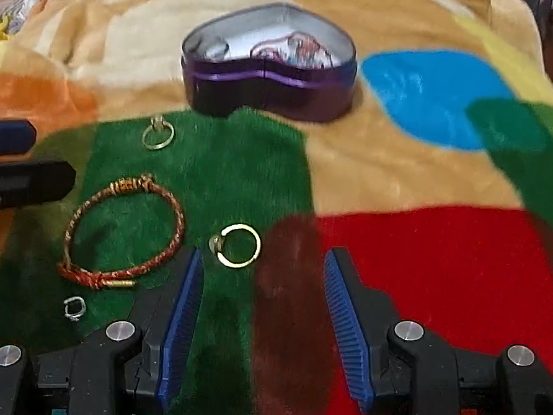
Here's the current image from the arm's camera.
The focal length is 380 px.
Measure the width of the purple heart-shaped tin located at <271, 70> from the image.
9.4cm
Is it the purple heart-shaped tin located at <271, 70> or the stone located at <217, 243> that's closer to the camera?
The stone
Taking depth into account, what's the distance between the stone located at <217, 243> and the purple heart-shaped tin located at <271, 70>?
9.3cm
